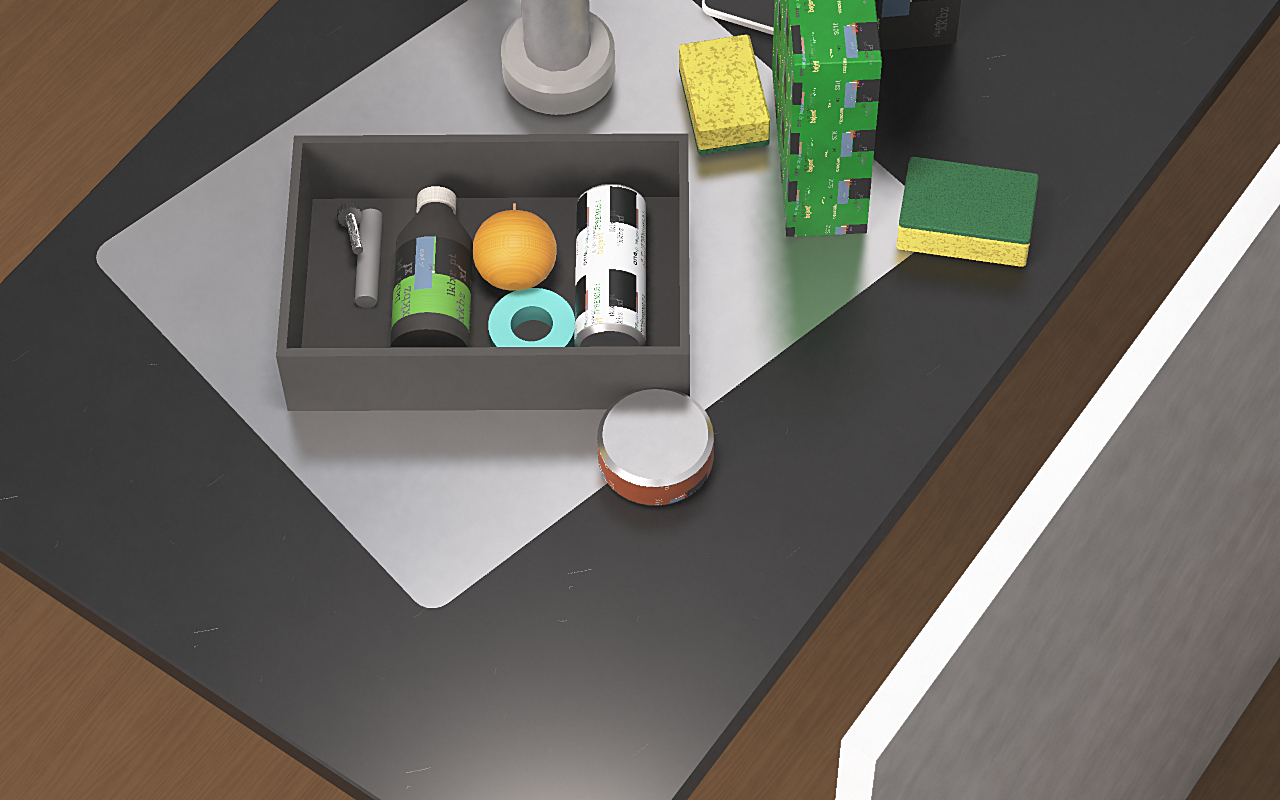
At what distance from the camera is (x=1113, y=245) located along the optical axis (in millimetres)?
3120

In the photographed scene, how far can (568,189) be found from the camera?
2.309 m

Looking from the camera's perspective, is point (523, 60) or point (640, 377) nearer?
point (640, 377)

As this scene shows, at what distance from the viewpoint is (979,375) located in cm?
223.0

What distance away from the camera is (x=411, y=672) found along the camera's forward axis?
210.5 cm

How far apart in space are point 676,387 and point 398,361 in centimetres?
20.5

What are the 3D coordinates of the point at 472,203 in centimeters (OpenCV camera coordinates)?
(-13.0, -15.3, 231.6)

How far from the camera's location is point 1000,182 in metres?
2.278

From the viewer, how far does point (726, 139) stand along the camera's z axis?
7.638 feet

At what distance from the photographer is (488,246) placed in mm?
2214

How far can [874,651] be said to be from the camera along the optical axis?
9.419 feet

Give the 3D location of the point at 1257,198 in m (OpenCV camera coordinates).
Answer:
(0.341, -0.111, 1.644)

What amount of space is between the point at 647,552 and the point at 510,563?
0.326ft

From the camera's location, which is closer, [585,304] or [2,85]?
[585,304]

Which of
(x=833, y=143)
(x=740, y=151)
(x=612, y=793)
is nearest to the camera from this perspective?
(x=612, y=793)

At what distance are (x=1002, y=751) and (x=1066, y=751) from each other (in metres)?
0.231

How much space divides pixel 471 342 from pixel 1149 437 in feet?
2.356

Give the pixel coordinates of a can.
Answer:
[610,268]
